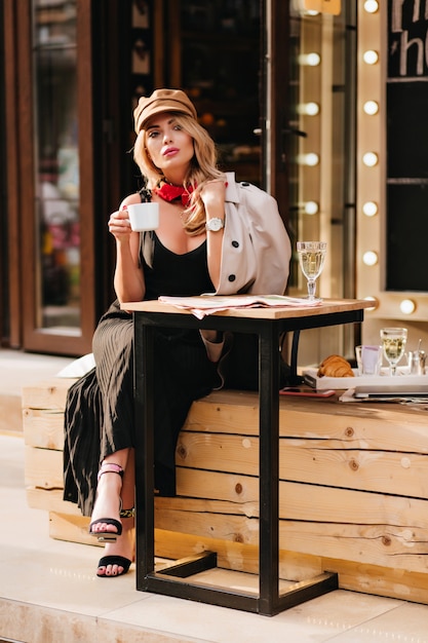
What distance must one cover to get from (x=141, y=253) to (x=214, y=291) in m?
0.24

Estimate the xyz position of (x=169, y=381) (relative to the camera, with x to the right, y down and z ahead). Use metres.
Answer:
(-0.12, 0.17, 4.68)

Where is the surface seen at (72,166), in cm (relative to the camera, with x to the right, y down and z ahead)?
(-74, -81, 876)

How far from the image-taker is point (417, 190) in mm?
7192

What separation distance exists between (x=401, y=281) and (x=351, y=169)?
661mm

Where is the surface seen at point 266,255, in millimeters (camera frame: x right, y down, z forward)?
(153, -194, 4919)

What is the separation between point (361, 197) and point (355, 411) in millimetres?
3032

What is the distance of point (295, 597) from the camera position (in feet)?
14.3

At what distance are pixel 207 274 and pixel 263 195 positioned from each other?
0.29m

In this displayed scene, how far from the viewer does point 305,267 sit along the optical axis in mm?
4590

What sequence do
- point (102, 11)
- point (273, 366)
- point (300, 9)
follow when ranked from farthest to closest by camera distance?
point (102, 11), point (300, 9), point (273, 366)

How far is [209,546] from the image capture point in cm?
487

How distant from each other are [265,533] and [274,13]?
128 inches

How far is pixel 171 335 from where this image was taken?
15.9ft

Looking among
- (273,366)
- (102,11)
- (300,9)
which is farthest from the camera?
(102,11)

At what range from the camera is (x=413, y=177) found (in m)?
7.18

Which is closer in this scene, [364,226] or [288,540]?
[288,540]

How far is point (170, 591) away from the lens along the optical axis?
446 cm

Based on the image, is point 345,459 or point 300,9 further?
point 300,9

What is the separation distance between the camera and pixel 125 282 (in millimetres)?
4859

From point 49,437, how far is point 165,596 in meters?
0.89

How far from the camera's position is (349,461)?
4.34 metres

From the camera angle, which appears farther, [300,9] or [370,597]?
[300,9]
